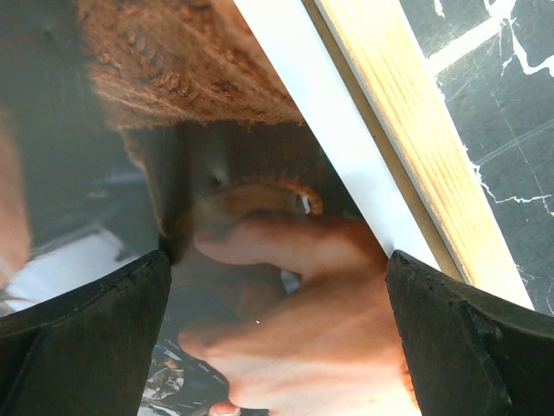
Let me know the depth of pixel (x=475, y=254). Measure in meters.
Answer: Its depth is about 0.138 meters.
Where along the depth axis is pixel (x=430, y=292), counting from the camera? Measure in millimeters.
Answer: Its depth is about 105 millimeters.
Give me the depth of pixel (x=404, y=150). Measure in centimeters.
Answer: Close to 11.6 centimeters.
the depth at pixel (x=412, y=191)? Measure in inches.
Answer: Approximately 5.4 inches.
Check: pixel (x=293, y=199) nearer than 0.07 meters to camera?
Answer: No
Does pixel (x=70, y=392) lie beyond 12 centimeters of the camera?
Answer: No
